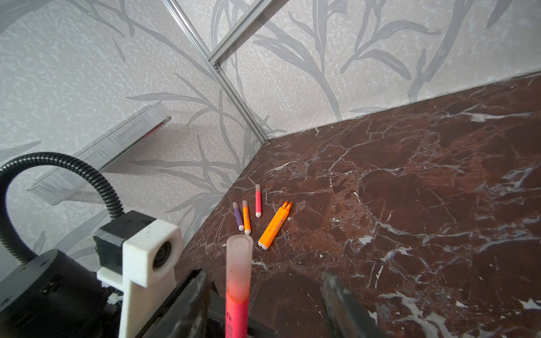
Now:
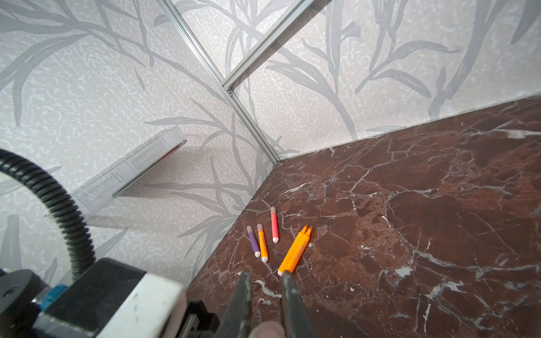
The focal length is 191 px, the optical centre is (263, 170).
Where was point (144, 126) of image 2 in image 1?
[126, 101]
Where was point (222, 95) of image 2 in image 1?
[208, 70]
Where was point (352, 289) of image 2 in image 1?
[321, 255]
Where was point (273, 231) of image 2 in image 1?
[256, 207]
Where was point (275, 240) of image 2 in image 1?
[257, 215]
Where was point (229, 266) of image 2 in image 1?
[215, 239]
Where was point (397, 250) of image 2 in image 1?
[362, 221]
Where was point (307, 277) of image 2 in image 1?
[284, 246]
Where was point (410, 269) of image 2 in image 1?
[371, 237]
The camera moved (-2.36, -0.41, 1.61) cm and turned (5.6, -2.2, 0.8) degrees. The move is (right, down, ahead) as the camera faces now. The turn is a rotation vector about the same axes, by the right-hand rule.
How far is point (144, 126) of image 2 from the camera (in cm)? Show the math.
Same point in image 1: (126, 101)
Lens distortion: small
With the camera's turn undone = (126, 101) rotated by (-5.6, 2.2, -0.8) degrees = (140, 125)
Disparity in x = 140 - 144 = -4 px, too small to triangulate
Estimated depth ≈ 63.3 cm
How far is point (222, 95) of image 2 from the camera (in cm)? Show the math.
Same point in image 1: (208, 70)
Lens distortion: small, but non-square pixels can throw off triangulation
Estimated depth ≈ 81.8 cm
